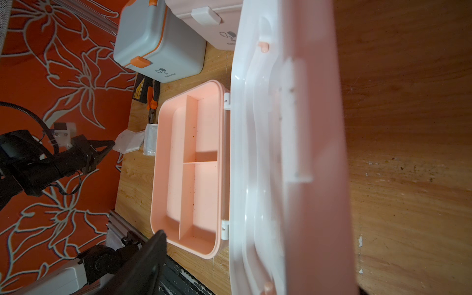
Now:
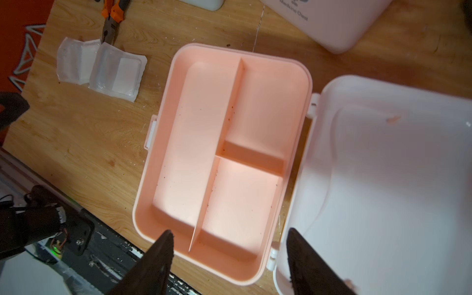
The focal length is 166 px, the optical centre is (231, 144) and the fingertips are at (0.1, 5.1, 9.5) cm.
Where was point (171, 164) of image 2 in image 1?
[171, 182]
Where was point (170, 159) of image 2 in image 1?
[171, 179]
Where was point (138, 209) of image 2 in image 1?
[153, 218]
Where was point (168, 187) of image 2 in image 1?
[172, 199]
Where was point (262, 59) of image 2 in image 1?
[195, 88]
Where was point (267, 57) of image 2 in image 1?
[198, 86]
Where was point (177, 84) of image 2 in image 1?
[166, 128]
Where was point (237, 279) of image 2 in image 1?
[206, 253]
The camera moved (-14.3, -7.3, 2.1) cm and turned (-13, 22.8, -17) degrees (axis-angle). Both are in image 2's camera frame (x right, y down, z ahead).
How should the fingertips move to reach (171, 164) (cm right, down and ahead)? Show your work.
In image 1: (171, 182)
Lens distortion: small
Corrected for the turn = (171, 182) rotated by (13, -22.8, 17) degrees = (75, 113)
Shift in x = 75 − 171 = -96 px
Pixels from centre = 75 − 231 = -156 px
Depth = (focal length × move right − pixels from centre × move ahead) ÷ shift = (166 × (-14.3) − (-156) × 2.1) ÷ (-96) = (-2373.8 − (-327.6)) ÷ (-96) = -2046.2 ÷ (-96) = 21.3 cm
Right of the camera = (x − centre x) × depth ÷ focal length = (171 − 231) × 21.3 ÷ 166 = -7.7 cm
Down from the camera = (y − centre y) × depth ÷ focal length = (164 − 144) × 21.3 ÷ 166 = 2.6 cm
Offset = (right, down, depth) − fingertips = (-7.7, 2.6, 21.3) − (0.1, 5.1, 9.5) = (-7.8, -2.5, 11.8) cm
Would the fingertips close on that exact spot? no
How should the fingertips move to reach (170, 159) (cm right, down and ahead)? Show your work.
In image 1: (171, 179)
Lens distortion: small
Corrected for the turn = (171, 179) rotated by (13, -22.8, 17) degrees = (76, 109)
Shift in x = 76 − 170 = -94 px
Pixels from centre = 76 − 231 = -155 px
Depth = (focal length × move right − pixels from centre × move ahead) ÷ shift = (166 × (-14.3) − (-155) × 2.1) ÷ (-94) = (-2373.8 − (-325.5)) ÷ (-94) = -2048.3 ÷ (-94) = 21.8 cm
Right of the camera ≈ -7.9 cm
Down from the camera ≈ 1.8 cm
Offset = (right, down, depth) − fingertips = (-7.9, 1.8, 21.8) − (0.1, 5.1, 9.5) = (-8.0, -3.3, 12.3) cm
Would the fingertips close on that exact spot? no
